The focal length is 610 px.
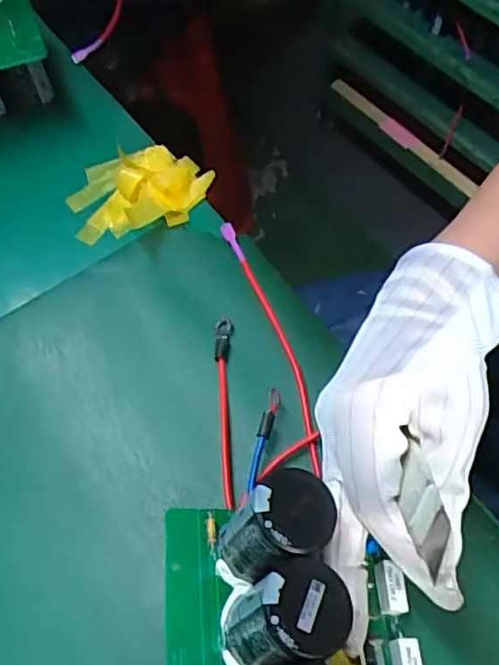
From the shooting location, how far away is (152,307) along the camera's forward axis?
38.5 cm

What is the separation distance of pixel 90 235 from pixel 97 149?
8.2 cm

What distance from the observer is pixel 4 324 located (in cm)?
38.1

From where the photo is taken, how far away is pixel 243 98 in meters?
1.329

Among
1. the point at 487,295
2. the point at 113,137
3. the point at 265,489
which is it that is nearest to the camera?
the point at 265,489

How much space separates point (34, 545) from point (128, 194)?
0.768 ft

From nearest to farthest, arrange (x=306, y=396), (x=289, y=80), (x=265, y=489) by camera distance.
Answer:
(x=265, y=489), (x=306, y=396), (x=289, y=80)

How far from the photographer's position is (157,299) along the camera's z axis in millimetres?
388

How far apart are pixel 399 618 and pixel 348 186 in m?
1.151

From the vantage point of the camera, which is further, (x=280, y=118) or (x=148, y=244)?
(x=280, y=118)

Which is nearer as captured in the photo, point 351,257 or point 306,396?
point 306,396

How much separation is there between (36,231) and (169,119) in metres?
0.647

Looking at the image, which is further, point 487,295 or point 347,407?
point 487,295

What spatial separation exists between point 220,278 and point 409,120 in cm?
96.7

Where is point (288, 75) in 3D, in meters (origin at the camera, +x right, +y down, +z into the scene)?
(0.084, -0.550, 1.310)

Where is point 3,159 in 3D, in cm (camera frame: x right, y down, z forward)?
(-18.3, -12.9, 45.9)

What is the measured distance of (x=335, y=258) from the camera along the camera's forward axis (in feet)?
4.399

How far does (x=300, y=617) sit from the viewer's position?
8.53 inches

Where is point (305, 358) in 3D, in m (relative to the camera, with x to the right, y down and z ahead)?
(0.032, 0.015, 0.353)

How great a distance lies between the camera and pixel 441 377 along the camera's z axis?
0.834 feet

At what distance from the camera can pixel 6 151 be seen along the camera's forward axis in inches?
18.12

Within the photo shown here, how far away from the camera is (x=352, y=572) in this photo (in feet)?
0.819

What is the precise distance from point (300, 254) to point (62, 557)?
3.546 feet
